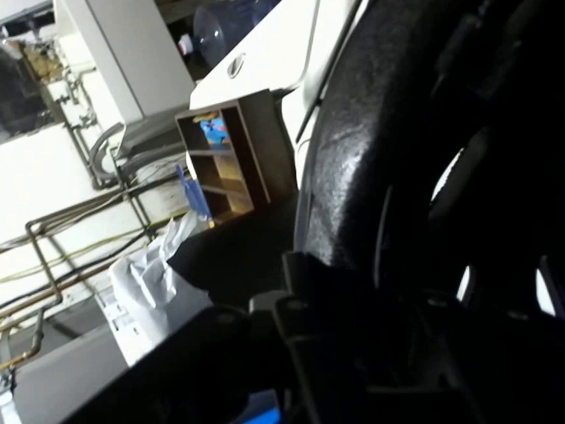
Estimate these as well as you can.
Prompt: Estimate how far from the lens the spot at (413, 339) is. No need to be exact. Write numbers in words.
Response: One hundred eighteen millimetres

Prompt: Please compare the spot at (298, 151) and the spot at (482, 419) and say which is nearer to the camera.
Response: The spot at (482, 419)

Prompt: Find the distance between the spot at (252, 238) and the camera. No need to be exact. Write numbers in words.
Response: Five hundred fifteen millimetres

